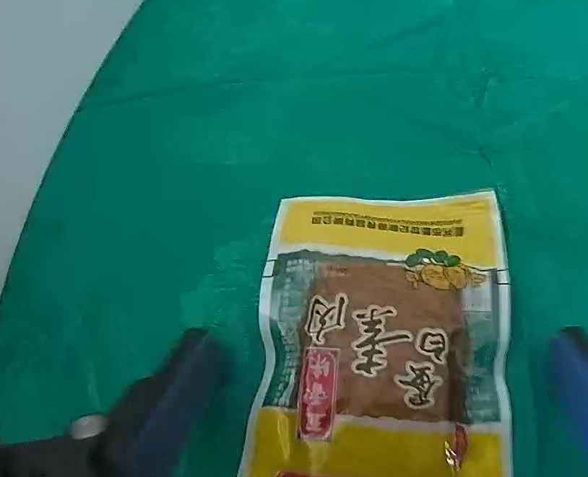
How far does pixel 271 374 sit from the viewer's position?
0.384ft

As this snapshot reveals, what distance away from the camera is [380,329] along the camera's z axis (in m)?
0.115

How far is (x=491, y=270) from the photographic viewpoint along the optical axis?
12.0 centimetres

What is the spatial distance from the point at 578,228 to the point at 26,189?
0.704ft

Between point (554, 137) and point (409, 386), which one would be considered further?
point (554, 137)

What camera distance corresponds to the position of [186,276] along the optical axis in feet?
0.461

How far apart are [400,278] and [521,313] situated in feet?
0.120

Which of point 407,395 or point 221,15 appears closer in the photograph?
point 407,395

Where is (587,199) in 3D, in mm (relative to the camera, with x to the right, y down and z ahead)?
(100, -12, 128)

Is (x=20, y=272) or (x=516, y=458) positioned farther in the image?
(x=20, y=272)

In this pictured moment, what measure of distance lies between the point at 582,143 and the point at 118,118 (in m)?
0.201

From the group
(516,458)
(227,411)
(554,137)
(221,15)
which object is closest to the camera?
(516,458)

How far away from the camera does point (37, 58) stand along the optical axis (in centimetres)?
16.8

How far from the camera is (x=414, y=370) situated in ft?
0.353

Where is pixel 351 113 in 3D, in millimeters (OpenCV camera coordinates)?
(22, -48, 167)

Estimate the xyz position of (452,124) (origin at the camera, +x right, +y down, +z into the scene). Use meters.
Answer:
(0.059, -0.043, 0.156)

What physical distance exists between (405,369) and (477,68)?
0.136 m

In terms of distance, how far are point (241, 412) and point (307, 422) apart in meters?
0.019

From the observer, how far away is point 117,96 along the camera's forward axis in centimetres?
20.3

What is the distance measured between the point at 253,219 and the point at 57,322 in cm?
8.0

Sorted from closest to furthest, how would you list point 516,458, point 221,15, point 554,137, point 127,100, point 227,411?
point 516,458 < point 227,411 < point 554,137 < point 127,100 < point 221,15

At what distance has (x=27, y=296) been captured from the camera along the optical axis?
148 mm

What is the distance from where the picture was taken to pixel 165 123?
0.184 metres
